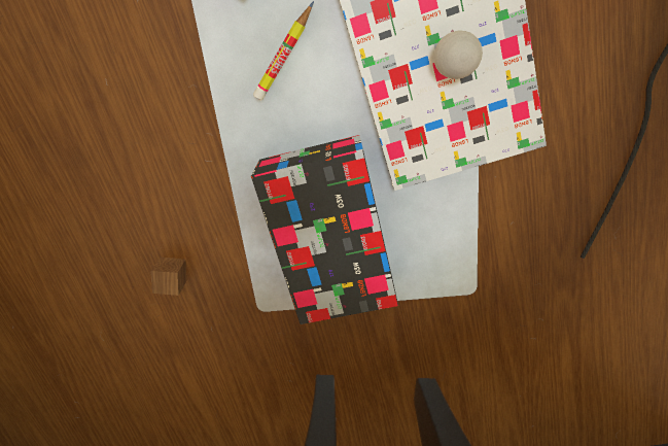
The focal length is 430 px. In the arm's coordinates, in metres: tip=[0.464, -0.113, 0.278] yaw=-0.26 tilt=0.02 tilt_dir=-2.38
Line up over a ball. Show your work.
Ball: at (458, 55)
Where the gripper would land: (343, 124)
Error right in the picture ~ 0.091 m
Error up in the picture ~ 0.071 m
Picture right, in the arm's axes = (cos(yaw), sin(yaw)) = (cos(-0.26), sin(-0.26)) = (0.966, -0.257)
Picture up, in the arm's axes = (-sin(yaw), cos(yaw)) = (0.257, 0.966)
Move = error right * picture right + error up * picture up = 0.091 * (0.966, -0.257) + 0.071 * (0.257, 0.966) = (0.106, 0.045) m
Goal = tip + move = (0.464, -0.113) + (0.106, 0.045) = (0.570, -0.068) m
Length of the move = sqrt(0.106**2 + 0.045**2) = 0.115 m
Lined up before the move (within 0.02 m)? 0.115 >= 0.02, so no
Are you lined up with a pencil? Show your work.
Pencil: at (282, 54)
Where the gripper would land: (343, 124)
Error right in the picture ~ -0.059 m
Error up in the picture ~ 0.066 m
Picture right, in the arm's axes = (cos(yaw), sin(yaw)) = (cos(-0.26), sin(-0.26)) = (0.966, -0.257)
Picture up, in the arm's axes = (-sin(yaw), cos(yaw)) = (0.257, 0.966)
Move = error right * picture right + error up * picture up = -0.059 * (0.966, -0.257) + 0.066 * (0.257, 0.966) = (-0.040, 0.079) m
Goal = tip + move = (0.464, -0.113) + (-0.040, 0.079) = (0.424, -0.034) m
Length of the move = sqrt((-0.040)**2 + 0.079**2) = 0.089 m
Lined up (within 0.02 m)? 0.089 >= 0.02, so no
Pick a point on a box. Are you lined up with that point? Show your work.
Box: at (325, 230)
Where the gripper would land: (343, 124)
Error right in the picture ~ -0.015 m
Error up in the picture ~ -0.092 m
Picture right, in the arm's axes = (cos(yaw), sin(yaw)) = (cos(-0.26), sin(-0.26)) = (0.966, -0.257)
Picture up, in the arm's axes = (-sin(yaw), cos(yaw)) = (0.257, 0.966)
Move = error right * picture right + error up * picture up = -0.015 * (0.966, -0.257) + (-0.092) * (0.257, 0.966) = (-0.038, -0.085) m
Goal = tip + move = (0.464, -0.113) + (-0.038, -0.085) = (0.426, -0.198) m
Length of the move = sqrt((-0.038)**2 + (-0.085)**2) = 0.093 m
Lined up (within 0.02 m)? 0.093 >= 0.02, so no
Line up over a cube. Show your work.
Cube: at (169, 276)
Where the gripper would land: (343, 124)
Error right in the picture ~ -0.185 m
Error up in the picture ~ -0.167 m
Picture right, in the arm's axes = (cos(yaw), sin(yaw)) = (cos(-0.26), sin(-0.26)) = (0.966, -0.257)
Picture up, in the arm's axes = (-sin(yaw), cos(yaw)) = (0.257, 0.966)
Move = error right * picture right + error up * picture up = -0.185 * (0.966, -0.257) + (-0.167) * (0.257, 0.966) = (-0.222, -0.114) m
Goal = tip + move = (0.464, -0.113) + (-0.222, -0.114) = (0.242, -0.227) m
Length of the move = sqrt((-0.222)**2 + (-0.114)**2) = 0.250 m
Lined up before the move (within 0.02 m)? 0.250 >= 0.02, so no
